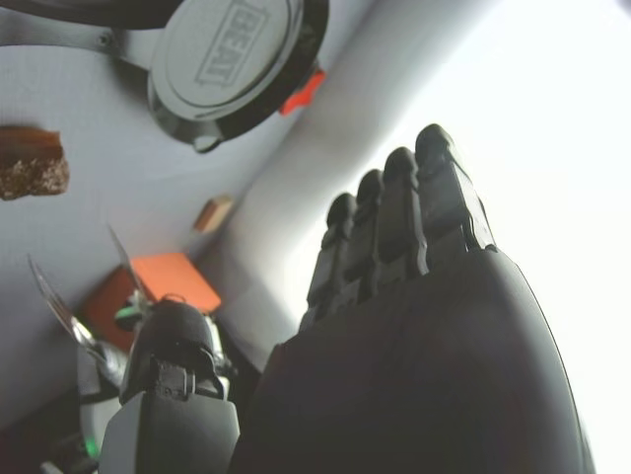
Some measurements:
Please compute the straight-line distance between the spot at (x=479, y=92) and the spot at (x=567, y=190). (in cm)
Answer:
15.4 centimeters
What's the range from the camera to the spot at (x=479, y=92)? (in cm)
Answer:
35.7 centimeters
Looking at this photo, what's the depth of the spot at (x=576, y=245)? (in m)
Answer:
0.401 meters
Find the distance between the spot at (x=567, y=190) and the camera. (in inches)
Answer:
14.9 inches
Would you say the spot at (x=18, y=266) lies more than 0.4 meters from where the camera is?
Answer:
no
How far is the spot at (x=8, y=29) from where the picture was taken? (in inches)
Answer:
4.7 inches
